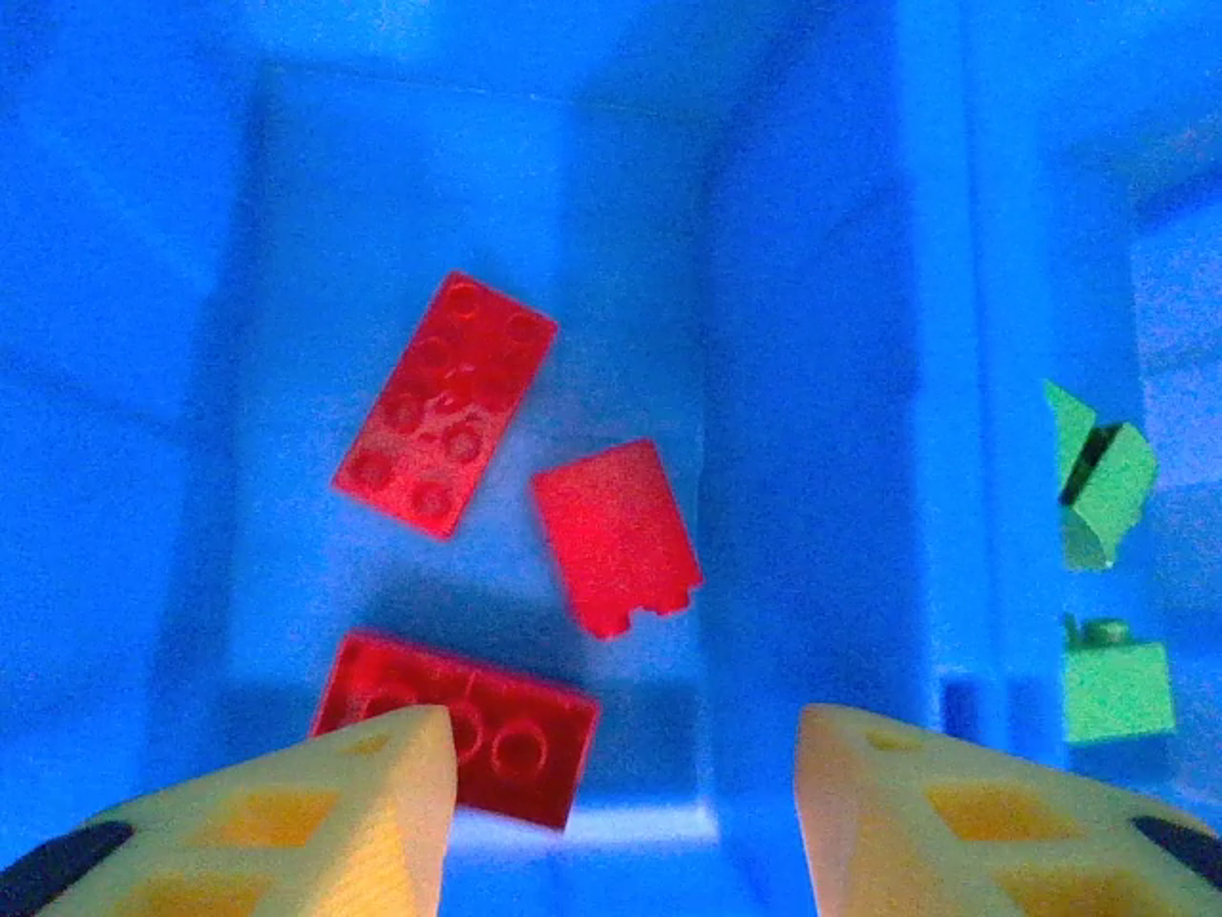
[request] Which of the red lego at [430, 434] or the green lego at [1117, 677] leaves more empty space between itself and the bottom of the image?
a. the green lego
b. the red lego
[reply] b.
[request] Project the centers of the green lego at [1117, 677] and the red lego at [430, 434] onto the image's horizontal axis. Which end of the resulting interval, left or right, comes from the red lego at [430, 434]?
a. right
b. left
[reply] b.
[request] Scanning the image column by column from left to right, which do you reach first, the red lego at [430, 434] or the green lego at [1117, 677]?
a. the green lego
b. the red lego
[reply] b.
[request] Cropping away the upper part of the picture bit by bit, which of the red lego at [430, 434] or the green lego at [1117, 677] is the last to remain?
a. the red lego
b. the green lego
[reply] b.
